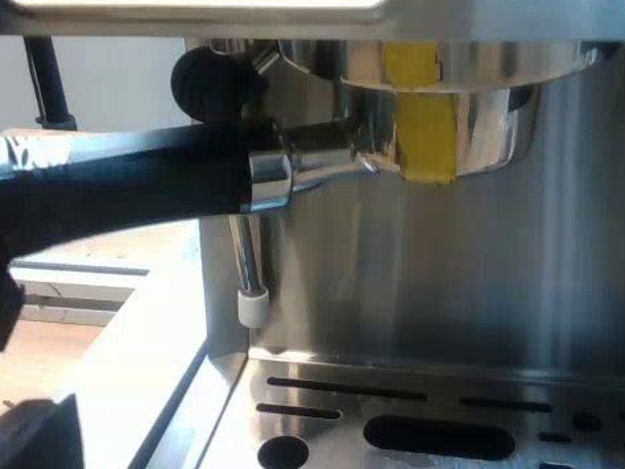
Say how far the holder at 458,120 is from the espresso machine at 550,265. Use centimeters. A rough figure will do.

11 cm

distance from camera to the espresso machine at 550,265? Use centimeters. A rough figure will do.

30 cm

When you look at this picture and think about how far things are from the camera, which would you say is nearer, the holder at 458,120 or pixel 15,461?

Pixel 15,461

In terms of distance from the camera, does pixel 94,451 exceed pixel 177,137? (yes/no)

Yes

